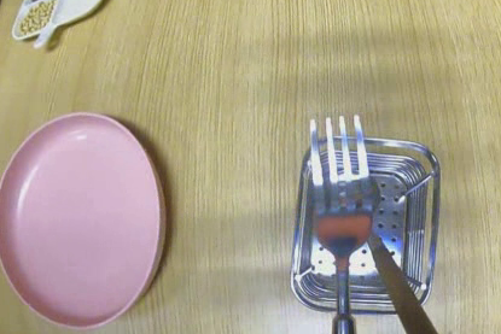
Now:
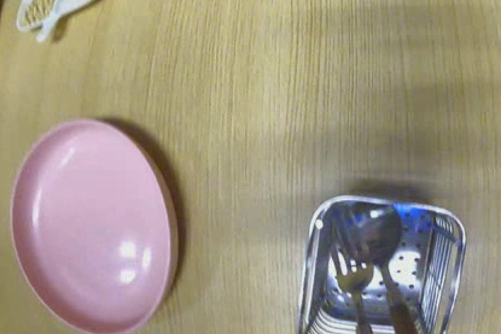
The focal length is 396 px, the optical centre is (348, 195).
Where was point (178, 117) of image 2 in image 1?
[167, 114]
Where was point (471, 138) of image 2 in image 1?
[435, 131]
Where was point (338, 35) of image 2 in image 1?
[313, 43]
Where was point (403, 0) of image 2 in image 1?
[369, 12]
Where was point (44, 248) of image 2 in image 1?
[24, 242]
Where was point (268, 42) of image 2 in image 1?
[252, 48]
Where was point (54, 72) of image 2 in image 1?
[47, 79]
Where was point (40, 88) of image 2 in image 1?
[32, 93]
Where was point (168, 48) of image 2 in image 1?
[160, 55]
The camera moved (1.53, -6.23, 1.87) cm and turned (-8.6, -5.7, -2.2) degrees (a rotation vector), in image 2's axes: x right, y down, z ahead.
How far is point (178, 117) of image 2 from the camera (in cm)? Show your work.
In image 1: (167, 114)
Lens distortion: too large to triangulate
Depth by eye ≈ 29.6 cm
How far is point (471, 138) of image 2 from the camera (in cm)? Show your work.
In image 1: (435, 131)
Lens distortion: too large to triangulate
Depth by eye ≈ 27.1 cm
